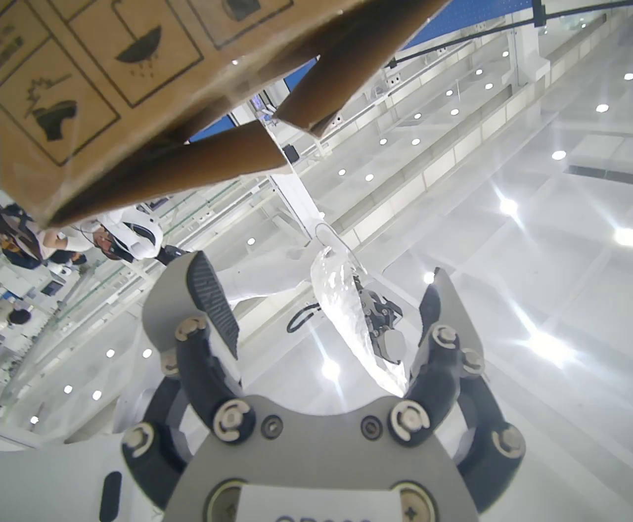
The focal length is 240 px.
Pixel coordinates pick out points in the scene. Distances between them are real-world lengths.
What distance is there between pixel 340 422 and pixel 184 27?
0.133 meters

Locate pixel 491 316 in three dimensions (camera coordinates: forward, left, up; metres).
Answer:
(4.293, -3.118, -1.033)

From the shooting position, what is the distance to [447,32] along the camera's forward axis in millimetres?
1818

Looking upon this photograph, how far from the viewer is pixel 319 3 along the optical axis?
81mm

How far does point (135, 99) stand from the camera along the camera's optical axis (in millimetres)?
81

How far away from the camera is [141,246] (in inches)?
60.16

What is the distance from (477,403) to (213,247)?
785.8 cm

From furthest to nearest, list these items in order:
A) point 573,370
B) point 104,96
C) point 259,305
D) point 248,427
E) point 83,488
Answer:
1. point 259,305
2. point 573,370
3. point 83,488
4. point 104,96
5. point 248,427

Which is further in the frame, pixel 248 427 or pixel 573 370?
pixel 573 370

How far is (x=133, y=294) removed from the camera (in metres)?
6.544

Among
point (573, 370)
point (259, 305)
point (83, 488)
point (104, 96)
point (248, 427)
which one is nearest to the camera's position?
point (248, 427)

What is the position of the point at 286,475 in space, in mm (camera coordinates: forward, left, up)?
(51, 8, -48)

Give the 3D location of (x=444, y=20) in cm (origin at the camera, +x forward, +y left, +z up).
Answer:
(176.7, -99.1, 198.6)

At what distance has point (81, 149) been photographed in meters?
0.083

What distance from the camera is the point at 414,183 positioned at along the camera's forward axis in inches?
249.13

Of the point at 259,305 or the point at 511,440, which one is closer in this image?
the point at 511,440

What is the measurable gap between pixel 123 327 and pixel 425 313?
857.1 centimetres

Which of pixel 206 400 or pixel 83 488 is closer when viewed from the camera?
pixel 206 400

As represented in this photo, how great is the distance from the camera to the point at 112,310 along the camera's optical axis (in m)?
6.289

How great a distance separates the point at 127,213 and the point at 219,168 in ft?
6.272

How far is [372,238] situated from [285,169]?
270.95 inches

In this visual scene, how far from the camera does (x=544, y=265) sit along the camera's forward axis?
4.120 metres
